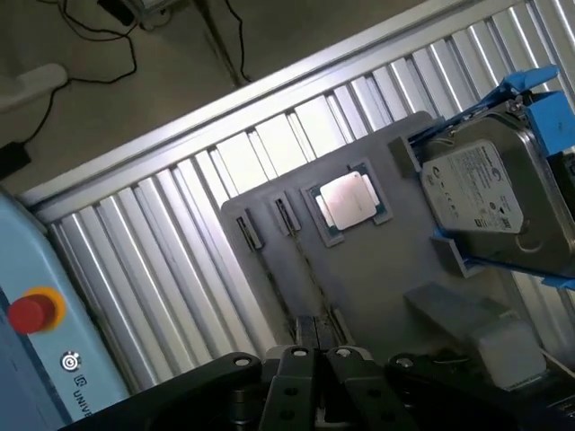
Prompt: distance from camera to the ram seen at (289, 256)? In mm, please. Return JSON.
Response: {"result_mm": 319}

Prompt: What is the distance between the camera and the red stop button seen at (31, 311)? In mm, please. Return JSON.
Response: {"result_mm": 269}

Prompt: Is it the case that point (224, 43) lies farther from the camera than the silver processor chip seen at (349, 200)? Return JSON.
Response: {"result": true}

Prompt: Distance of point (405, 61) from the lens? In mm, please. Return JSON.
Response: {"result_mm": 332}

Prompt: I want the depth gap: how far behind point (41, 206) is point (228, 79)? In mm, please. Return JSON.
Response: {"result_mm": 827}

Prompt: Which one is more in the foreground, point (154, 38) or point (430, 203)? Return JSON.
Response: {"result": "point (430, 203)"}

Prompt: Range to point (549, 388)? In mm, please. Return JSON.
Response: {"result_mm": 311}

